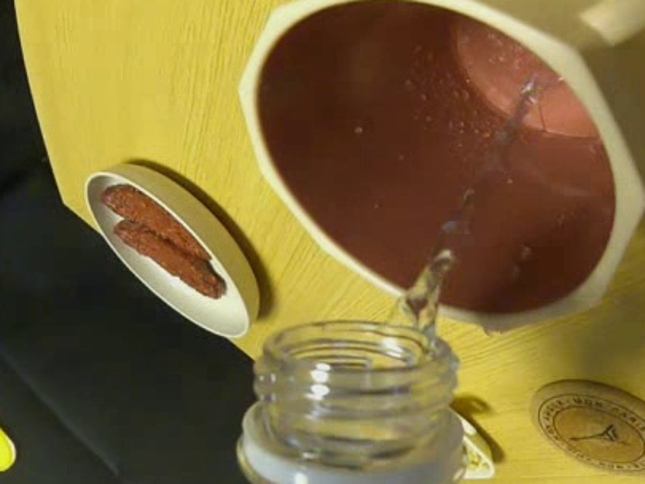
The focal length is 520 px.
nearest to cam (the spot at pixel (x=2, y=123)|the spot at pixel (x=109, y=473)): The spot at pixel (x=109, y=473)
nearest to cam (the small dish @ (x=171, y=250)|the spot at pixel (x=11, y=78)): The small dish @ (x=171, y=250)
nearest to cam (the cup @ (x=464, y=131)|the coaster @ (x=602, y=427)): The cup
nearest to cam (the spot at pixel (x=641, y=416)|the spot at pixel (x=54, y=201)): The spot at pixel (x=641, y=416)
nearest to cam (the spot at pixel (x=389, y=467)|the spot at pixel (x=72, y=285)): The spot at pixel (x=389, y=467)
